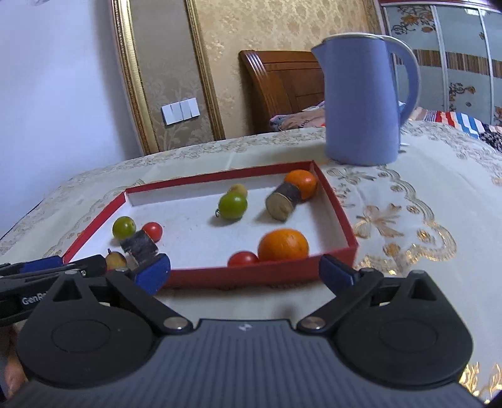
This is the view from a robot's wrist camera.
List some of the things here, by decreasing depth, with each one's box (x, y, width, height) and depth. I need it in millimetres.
brown wooden headboard: [239, 50, 85, 83], 1255 mm
white light switch: [188, 98, 12, 19], 1050 mm
white light switch: [179, 100, 13, 20], 1008 mm
white light switch: [171, 102, 12, 20], 987 mm
white light switch: [161, 105, 15, 20], 964 mm
blue pitcher: [312, 33, 108, 133], 342 mm
orange fruit: [284, 169, 34, 32], 288 mm
green fruit: [112, 216, 24, 26], 281 mm
green fruit: [217, 192, 31, 28], 280 mm
red cherry tomato: [142, 222, 21, 21], 273 mm
dark cylindrical snack: [265, 182, 36, 39], 265 mm
red and white tray: [63, 162, 294, 126], 263 mm
dark cylindrical snack: [120, 230, 38, 35], 234 mm
green fruit: [105, 249, 22, 22], 223 mm
red cherry tomato: [227, 251, 32, 15], 198 mm
orange fruit: [258, 228, 51, 33], 185 mm

